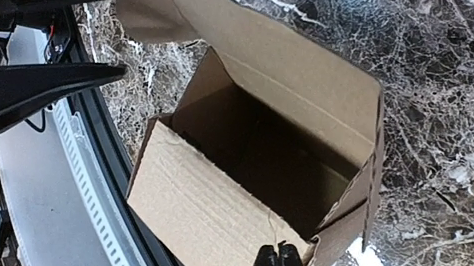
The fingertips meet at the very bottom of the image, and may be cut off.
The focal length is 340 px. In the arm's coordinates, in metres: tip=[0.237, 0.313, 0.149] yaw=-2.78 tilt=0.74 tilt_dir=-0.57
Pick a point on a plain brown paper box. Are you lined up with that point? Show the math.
Plain brown paper box: pixel (265, 156)
Where the gripper would land if it went straight down: (380, 186)
Gap right in the picture ~ -0.082 m
Gap up in the picture ~ 0.019 m
Picture right, in the arm's axes = (cos(yaw), sin(yaw)) = (cos(-2.78), sin(-2.78)) = (-0.935, -0.354)
Picture up, in the arm's axes = (-sin(yaw), cos(yaw)) = (0.354, -0.935)
Move = gap right * picture right + gap up * picture up = -0.082 * (-0.935, -0.354) + 0.019 * (0.354, -0.935) = (0.083, 0.011) m
Goal = tip + move = (0.237, 0.313) + (0.083, 0.011) = (0.320, 0.324) m
Distance to move = sqrt(0.083**2 + 0.011**2) = 0.084 m
Lined up (within 0.02 m)? 0.084 >= 0.02, so no
